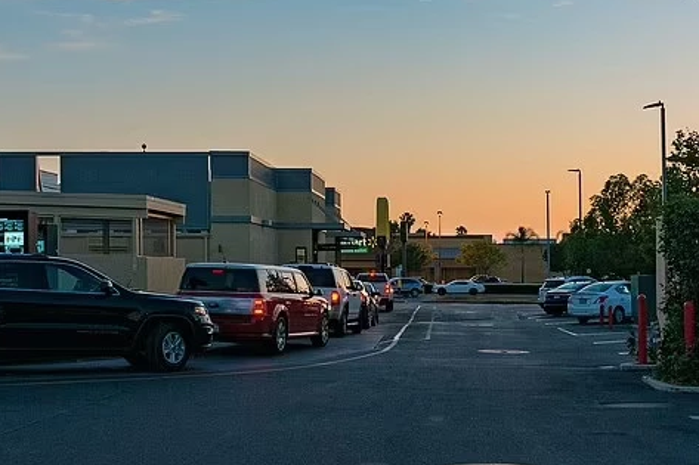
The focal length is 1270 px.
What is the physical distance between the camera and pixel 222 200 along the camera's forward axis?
70143mm

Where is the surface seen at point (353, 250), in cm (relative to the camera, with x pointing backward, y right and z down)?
(-7513, 29, 104)

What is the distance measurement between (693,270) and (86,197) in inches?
1078

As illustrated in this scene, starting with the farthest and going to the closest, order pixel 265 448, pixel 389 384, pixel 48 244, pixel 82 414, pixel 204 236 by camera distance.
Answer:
pixel 204 236 → pixel 48 244 → pixel 389 384 → pixel 82 414 → pixel 265 448

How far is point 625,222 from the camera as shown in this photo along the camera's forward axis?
2826 inches

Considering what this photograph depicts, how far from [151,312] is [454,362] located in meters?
5.62

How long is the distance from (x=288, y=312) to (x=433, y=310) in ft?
97.5

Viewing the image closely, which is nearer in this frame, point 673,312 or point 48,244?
point 673,312

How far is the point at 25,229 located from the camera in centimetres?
2856

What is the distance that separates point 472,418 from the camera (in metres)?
13.8

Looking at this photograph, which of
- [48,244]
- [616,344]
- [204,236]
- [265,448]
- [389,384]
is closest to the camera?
[265,448]

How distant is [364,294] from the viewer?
36566 mm

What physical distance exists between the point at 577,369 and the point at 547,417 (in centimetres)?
674

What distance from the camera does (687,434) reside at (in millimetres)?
12791

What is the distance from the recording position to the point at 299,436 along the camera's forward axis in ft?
40.9

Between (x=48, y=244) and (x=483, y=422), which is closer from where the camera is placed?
(x=483, y=422)

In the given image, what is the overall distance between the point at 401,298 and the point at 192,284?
54.5 meters

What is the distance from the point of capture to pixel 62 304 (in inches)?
743

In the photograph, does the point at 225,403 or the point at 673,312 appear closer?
the point at 225,403

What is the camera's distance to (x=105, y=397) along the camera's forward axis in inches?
623

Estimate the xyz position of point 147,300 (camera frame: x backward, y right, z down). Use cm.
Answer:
(-1941, -302, 101)

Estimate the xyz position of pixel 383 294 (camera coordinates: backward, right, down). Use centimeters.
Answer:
(-5250, 142, 255)

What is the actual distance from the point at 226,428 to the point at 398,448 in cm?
207
